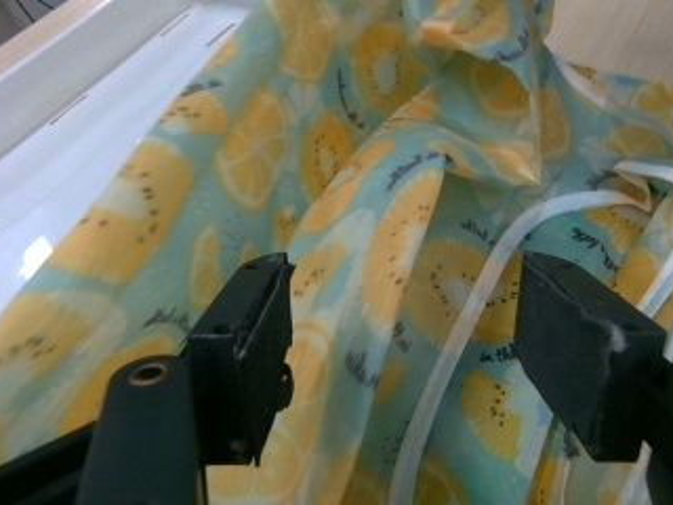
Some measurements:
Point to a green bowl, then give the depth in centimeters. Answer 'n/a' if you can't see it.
n/a
Locate a white strap and estimate the distance from the camera (centimeters). Answer 'n/a' if you can't see it.
x=472, y=316, 18.1 centimeters
Guess how far the surface at x=263, y=30 is from the lens.
The camera is 17.9 centimeters from the surface at x=263, y=30.
What's the z-distance of the surface at x=655, y=392 from the camera?
Estimated at 6.7 centimeters.
